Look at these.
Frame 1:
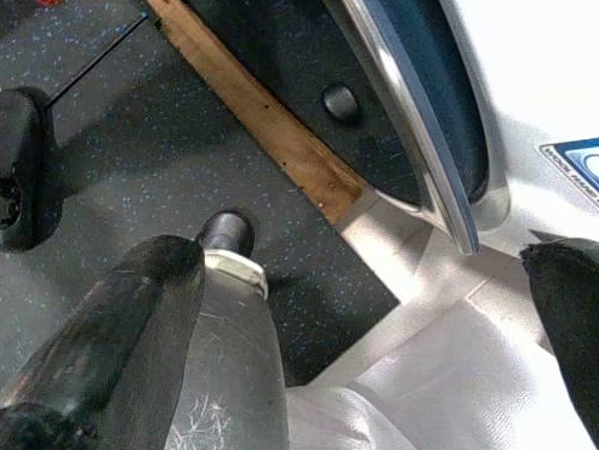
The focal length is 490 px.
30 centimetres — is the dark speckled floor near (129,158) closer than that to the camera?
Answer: no
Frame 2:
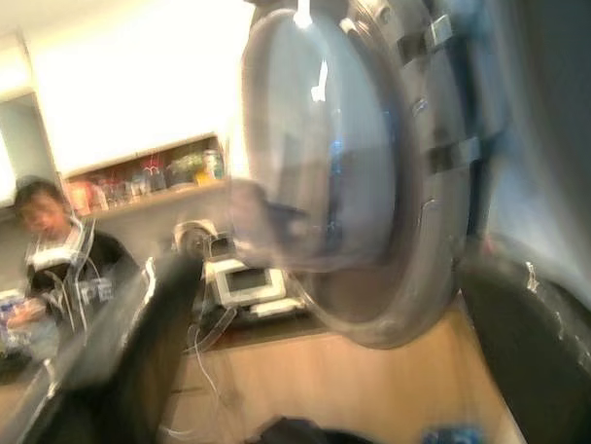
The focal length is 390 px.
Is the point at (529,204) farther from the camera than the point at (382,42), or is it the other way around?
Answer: the point at (382,42)
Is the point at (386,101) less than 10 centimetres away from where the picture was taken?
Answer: no
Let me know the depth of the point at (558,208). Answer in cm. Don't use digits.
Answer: twenty-three centimetres
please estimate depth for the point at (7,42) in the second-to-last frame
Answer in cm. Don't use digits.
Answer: fifty-seven centimetres
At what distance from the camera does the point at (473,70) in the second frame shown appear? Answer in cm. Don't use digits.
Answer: twenty-seven centimetres
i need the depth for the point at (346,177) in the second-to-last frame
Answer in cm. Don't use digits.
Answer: sixty-six centimetres
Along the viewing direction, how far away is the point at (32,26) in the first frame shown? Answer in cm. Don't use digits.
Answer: fifty-seven centimetres
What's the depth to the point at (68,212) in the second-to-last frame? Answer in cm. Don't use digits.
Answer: sixty-one centimetres
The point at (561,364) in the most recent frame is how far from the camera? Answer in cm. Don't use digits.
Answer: seven centimetres
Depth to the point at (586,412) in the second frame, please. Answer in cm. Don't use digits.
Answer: six centimetres
